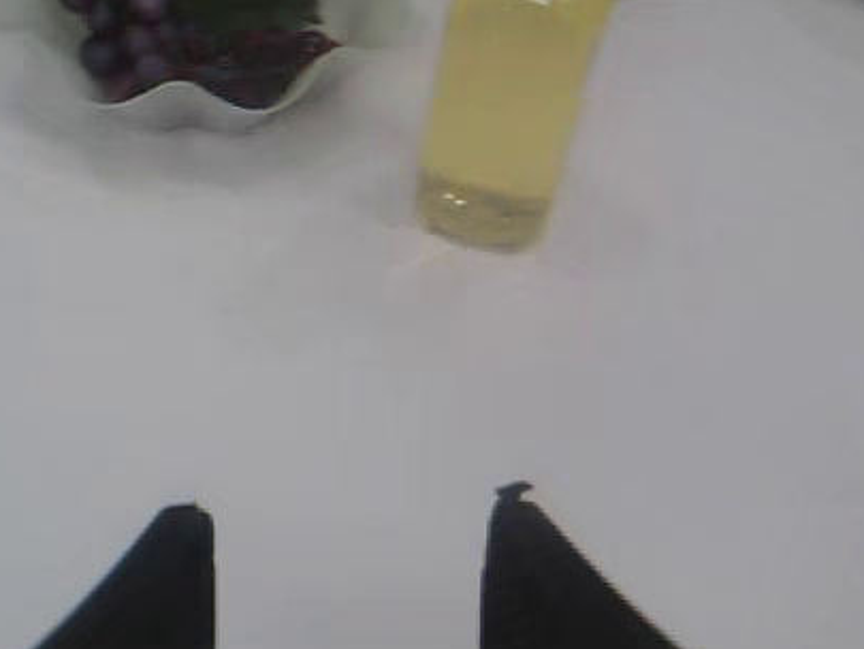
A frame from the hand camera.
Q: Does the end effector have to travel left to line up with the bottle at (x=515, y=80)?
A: no
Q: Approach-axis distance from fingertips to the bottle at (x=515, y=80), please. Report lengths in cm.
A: about 30.0 centimeters
